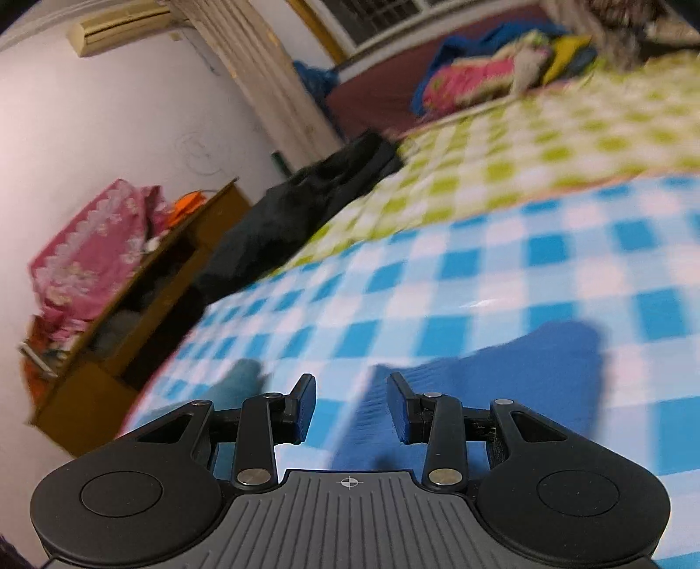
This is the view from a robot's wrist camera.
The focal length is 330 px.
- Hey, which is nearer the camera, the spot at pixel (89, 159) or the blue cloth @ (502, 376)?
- The blue cloth @ (502, 376) is nearer.
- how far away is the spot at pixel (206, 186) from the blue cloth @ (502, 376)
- Around 204.6 centimeters.
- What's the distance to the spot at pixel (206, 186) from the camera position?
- Somewhere near 182.0 centimeters.
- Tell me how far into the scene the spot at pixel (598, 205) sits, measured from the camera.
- Close to 31.5 centimeters.
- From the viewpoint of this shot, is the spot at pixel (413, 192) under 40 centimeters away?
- No
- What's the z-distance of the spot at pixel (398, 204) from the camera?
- Somewhere near 62.7 centimeters.
